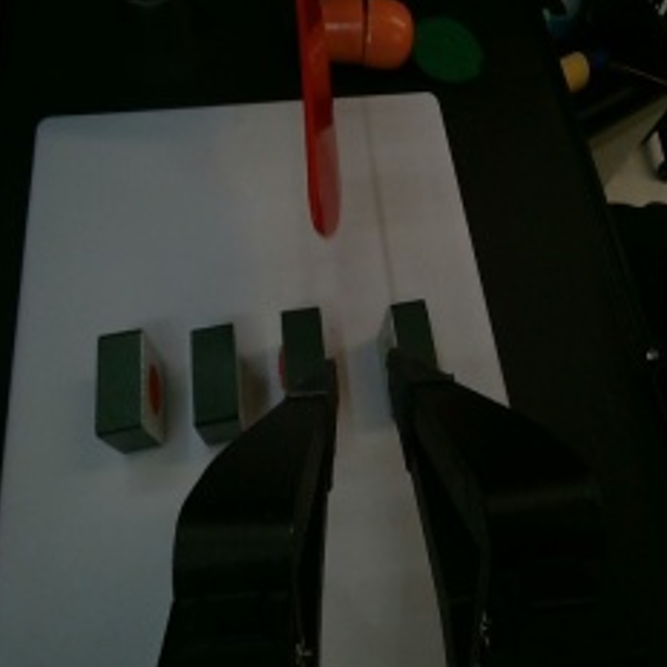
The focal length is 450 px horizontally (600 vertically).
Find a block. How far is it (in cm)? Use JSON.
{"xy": [130, 401], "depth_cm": 17.4}
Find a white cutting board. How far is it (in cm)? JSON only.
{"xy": [171, 222], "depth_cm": 23.9}
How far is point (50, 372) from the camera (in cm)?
21.0
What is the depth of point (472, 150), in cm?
27.8
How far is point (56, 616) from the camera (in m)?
0.182
